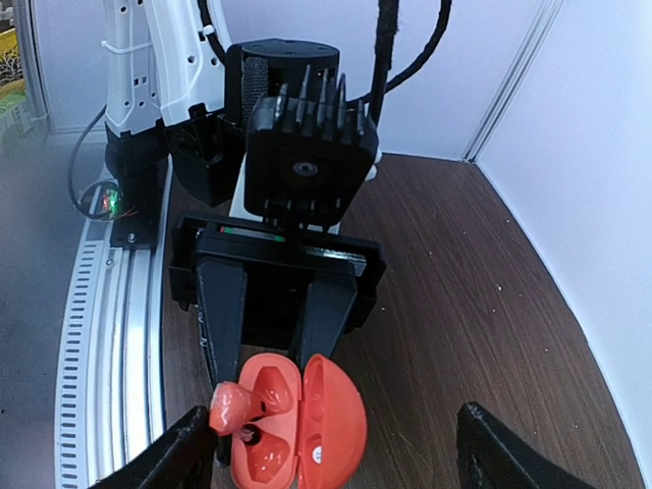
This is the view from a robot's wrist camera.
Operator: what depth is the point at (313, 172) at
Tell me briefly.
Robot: About 9.7 cm.
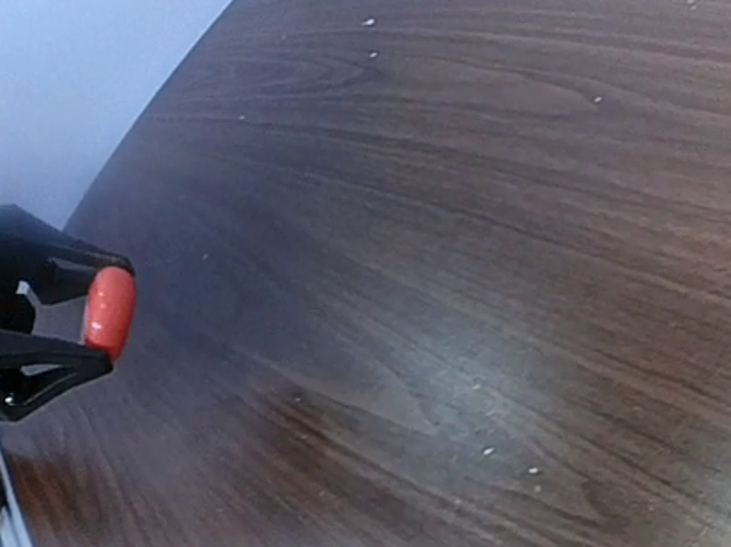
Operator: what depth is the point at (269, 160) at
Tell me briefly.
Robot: About 45.4 cm.
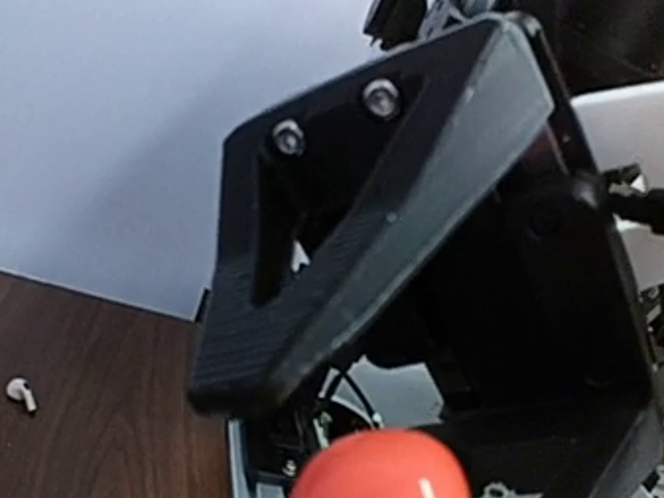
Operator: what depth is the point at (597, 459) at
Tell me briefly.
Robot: About 12.5 cm.
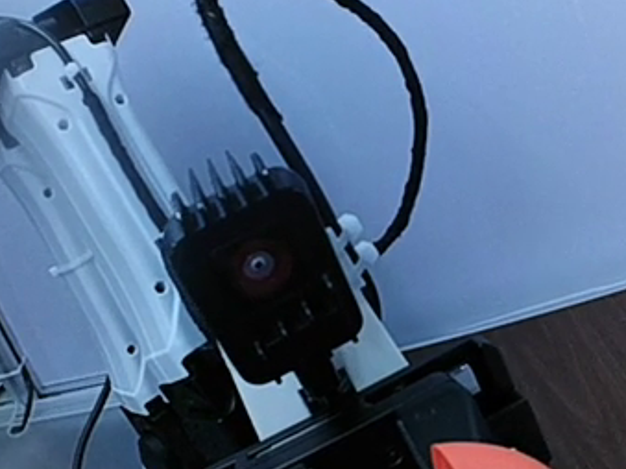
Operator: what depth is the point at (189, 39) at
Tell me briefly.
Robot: About 53.2 cm.
